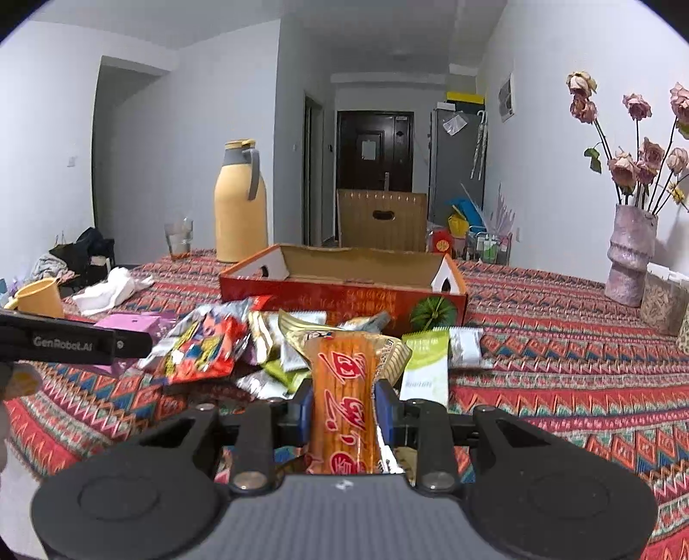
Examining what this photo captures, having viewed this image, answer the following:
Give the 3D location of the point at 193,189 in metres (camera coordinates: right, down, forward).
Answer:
(-1.599, -1.280, 2.937)

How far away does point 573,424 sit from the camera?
23.6 centimetres

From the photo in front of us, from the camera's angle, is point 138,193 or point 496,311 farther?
point 138,193

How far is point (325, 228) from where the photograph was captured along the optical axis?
4.68 metres

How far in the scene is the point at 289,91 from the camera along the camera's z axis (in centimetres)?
272.3

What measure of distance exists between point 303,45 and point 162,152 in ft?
6.65

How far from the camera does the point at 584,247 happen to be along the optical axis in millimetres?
994

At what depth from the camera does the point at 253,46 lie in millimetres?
2246

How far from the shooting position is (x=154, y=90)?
253.9cm

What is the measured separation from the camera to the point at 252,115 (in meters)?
2.56

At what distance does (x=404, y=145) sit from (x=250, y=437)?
5.14 meters

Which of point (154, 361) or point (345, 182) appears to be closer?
point (154, 361)

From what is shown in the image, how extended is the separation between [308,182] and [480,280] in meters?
3.57

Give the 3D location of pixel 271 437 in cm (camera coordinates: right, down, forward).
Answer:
(-1.9, 3.2, 7.5)

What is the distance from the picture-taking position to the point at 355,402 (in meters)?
0.12

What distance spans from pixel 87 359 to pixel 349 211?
1.27 meters

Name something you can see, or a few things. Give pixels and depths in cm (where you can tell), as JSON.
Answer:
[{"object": "long orange snack packet", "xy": [345, 401], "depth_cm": 12.4}, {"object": "box", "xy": [345, 280]}]

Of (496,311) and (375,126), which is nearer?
(496,311)
